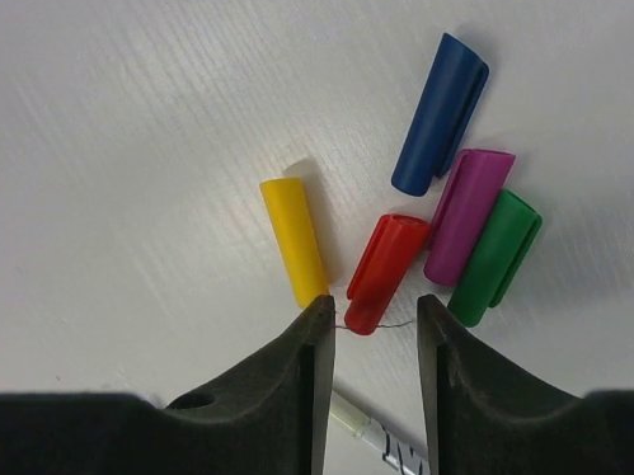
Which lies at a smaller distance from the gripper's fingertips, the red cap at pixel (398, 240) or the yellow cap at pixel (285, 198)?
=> the red cap
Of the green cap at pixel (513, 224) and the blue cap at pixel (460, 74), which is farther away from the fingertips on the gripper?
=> the blue cap
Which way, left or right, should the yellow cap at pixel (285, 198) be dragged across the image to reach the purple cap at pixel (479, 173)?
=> right
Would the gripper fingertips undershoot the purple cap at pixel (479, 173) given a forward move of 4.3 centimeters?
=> no
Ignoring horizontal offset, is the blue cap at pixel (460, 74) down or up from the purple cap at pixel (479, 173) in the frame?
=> up
